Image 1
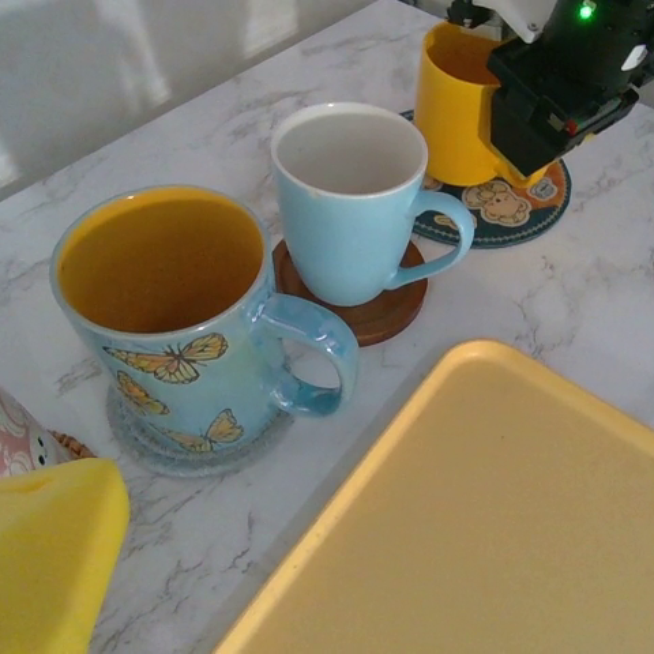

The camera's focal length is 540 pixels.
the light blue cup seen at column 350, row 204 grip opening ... 0.086 metres.
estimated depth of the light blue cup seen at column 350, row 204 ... 0.260 metres.
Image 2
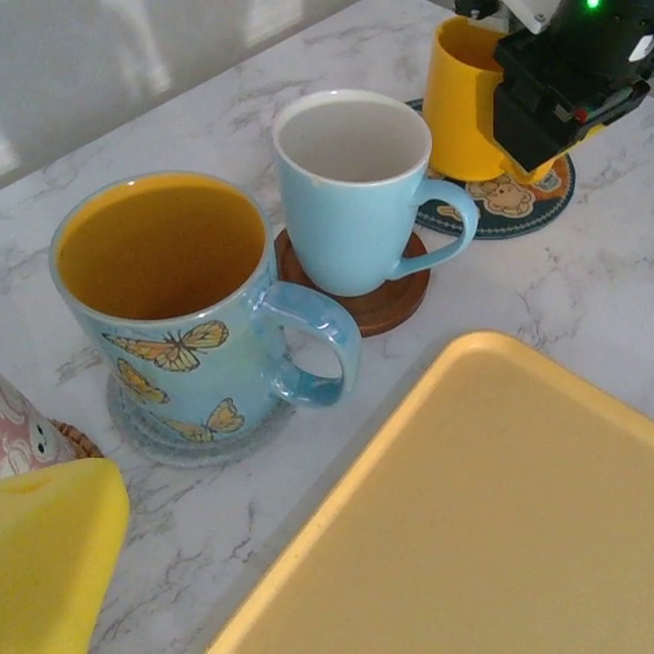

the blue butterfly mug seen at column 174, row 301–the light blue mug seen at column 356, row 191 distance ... 0.116 metres.
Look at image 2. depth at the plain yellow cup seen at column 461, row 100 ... 0.362 metres.
